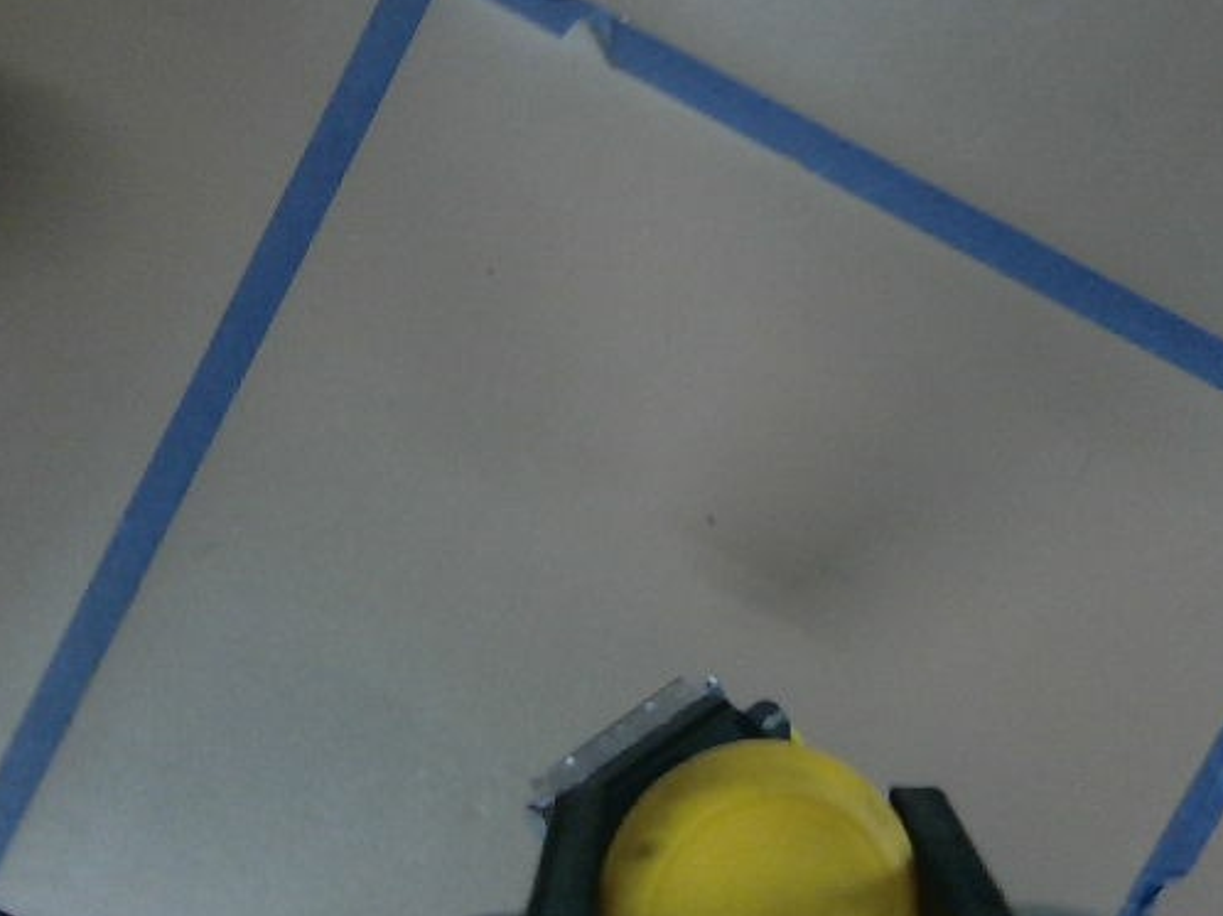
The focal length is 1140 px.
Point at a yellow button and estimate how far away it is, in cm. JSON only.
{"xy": [760, 870], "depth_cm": 13.2}
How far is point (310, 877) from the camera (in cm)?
25.8
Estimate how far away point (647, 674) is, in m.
0.26
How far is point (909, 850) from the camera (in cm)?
13.8
